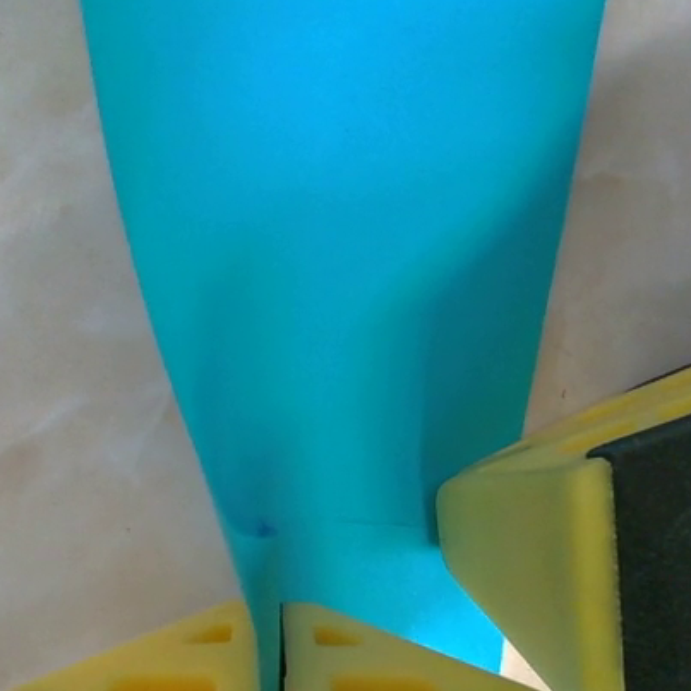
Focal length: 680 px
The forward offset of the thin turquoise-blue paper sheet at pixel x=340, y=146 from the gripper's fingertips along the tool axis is 43 mm.
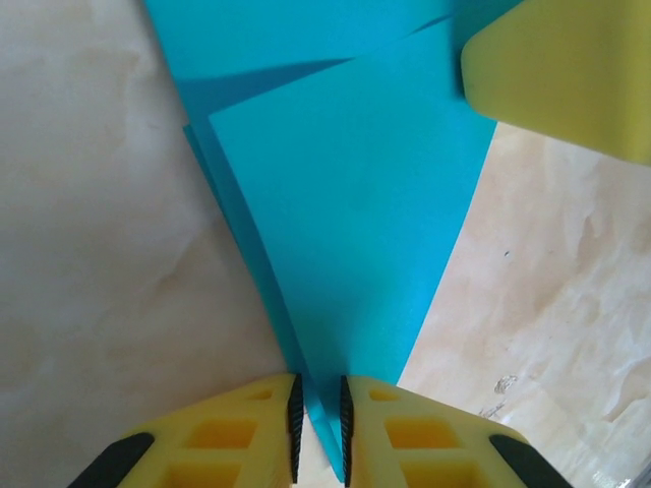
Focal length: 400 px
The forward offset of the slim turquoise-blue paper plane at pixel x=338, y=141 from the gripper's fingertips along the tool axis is 13 mm.
